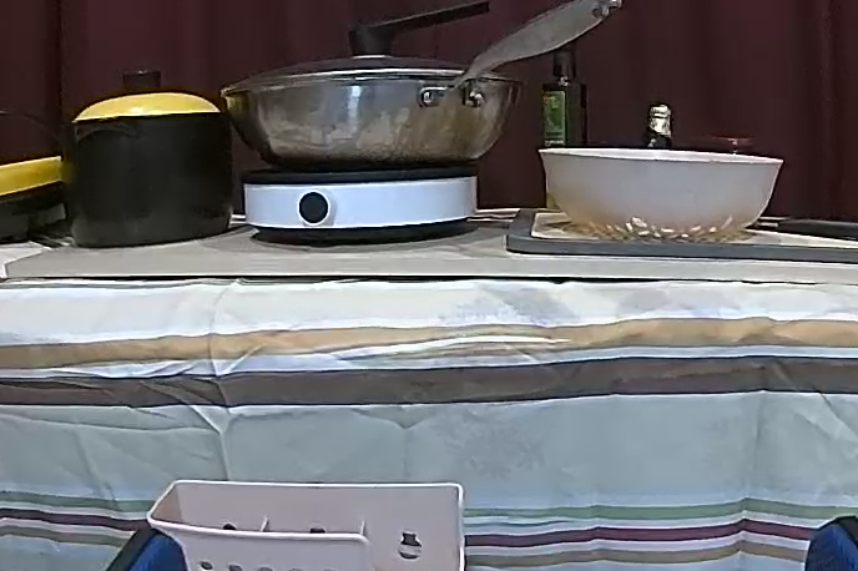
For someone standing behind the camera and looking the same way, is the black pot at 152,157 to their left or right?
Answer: left
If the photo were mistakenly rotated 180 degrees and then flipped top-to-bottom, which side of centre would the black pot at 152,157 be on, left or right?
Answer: right
